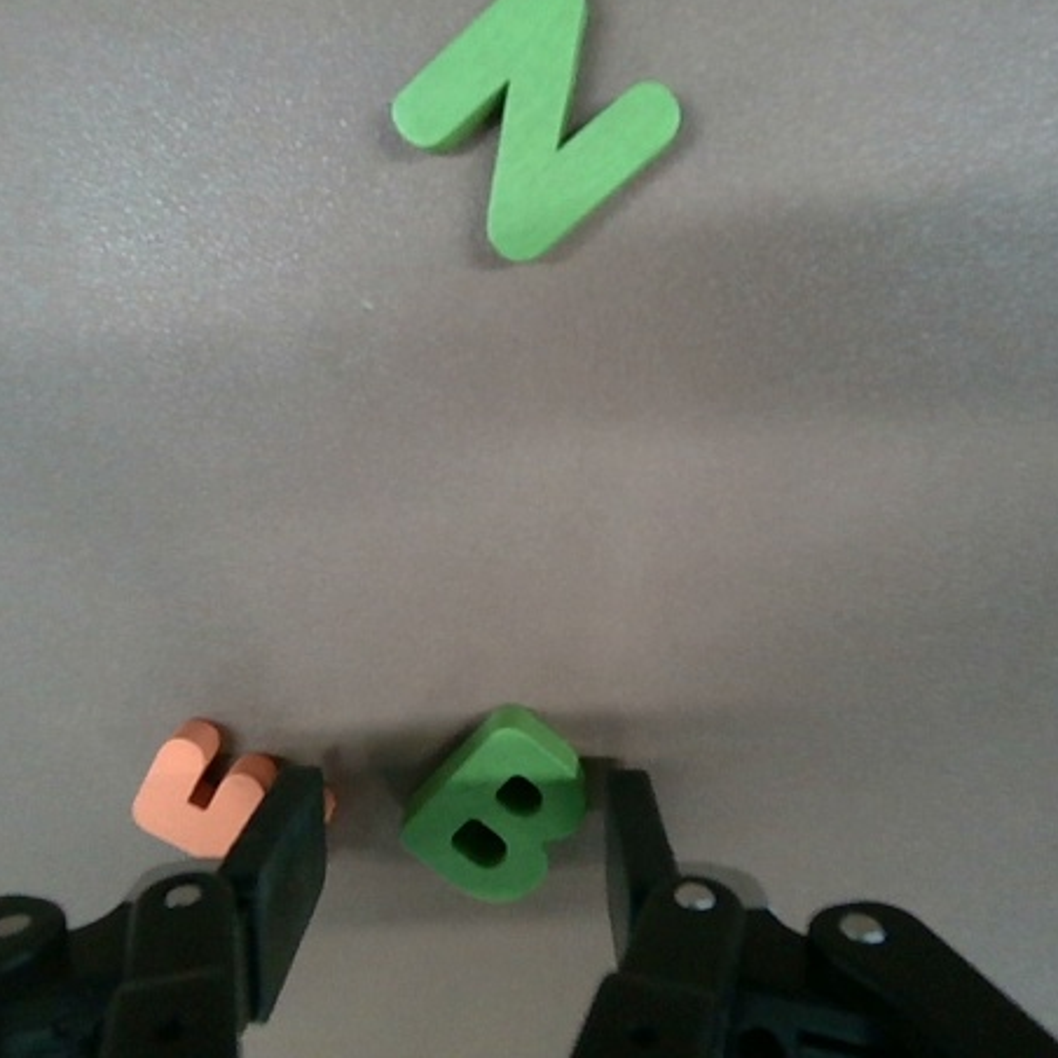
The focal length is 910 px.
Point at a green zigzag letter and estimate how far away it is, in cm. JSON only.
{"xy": [513, 57], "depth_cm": 12.3}
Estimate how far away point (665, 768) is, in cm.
15.8
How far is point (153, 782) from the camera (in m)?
0.16
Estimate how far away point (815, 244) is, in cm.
13.4
